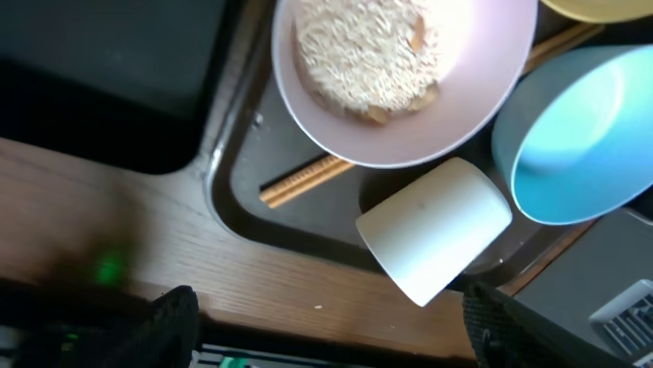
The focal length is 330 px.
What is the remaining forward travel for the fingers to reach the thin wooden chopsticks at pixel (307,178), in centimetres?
About 14.1 centimetres
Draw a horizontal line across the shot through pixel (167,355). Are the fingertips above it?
Yes
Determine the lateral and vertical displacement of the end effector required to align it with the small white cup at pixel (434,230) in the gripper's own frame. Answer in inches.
Right 2.6 inches, down 1.7 inches
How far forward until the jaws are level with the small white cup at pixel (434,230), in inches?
About 4.0 inches
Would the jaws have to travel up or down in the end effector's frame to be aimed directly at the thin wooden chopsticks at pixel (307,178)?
Down
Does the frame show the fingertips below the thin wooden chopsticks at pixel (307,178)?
Yes
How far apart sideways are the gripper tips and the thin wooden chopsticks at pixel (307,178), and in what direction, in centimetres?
Left 1.5 centimetres
